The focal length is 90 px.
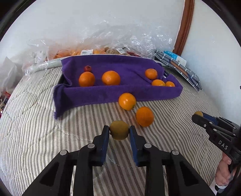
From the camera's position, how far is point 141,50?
1.213ft

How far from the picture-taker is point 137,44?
37.3cm

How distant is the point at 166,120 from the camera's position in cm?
17.9

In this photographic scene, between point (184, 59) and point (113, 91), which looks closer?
point (113, 91)

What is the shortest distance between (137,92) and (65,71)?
18.3 centimetres

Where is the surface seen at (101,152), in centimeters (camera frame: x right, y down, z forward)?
(-1.5, 4.0, 6.8)

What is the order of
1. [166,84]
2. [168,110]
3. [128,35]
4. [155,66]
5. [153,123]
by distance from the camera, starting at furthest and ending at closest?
1. [128,35]
2. [155,66]
3. [166,84]
4. [168,110]
5. [153,123]

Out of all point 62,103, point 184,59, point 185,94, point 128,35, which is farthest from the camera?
point 184,59

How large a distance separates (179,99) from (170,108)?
7.3 cm

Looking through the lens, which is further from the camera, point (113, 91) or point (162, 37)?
point (162, 37)

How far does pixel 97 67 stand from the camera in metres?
0.284

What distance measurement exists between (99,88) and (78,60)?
0.195m

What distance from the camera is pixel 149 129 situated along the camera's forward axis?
160 millimetres

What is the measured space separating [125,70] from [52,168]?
30.2cm

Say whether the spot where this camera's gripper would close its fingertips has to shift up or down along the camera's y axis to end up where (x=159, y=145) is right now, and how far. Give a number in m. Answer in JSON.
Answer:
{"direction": "down", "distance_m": 0.035}

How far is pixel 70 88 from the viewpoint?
0.151m

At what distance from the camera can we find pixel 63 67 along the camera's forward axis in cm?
21.2

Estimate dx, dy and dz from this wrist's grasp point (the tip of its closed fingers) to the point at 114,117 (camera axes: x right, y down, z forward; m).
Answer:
(-0.008, -0.011, 0.038)

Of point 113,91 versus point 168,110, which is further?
point 168,110

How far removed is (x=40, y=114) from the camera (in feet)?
0.460

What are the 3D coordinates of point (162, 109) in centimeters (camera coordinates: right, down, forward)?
(10.1, 1.1, 20.0)

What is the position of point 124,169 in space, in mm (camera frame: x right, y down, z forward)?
(8, 90, 105)

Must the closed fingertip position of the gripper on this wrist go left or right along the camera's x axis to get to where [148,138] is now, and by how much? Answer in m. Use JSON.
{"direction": "right", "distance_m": 0.050}

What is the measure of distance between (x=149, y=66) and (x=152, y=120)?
0.872ft

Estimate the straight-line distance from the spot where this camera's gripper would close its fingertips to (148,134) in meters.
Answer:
0.060

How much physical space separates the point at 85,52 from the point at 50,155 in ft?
1.284

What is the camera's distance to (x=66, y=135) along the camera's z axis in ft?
0.419
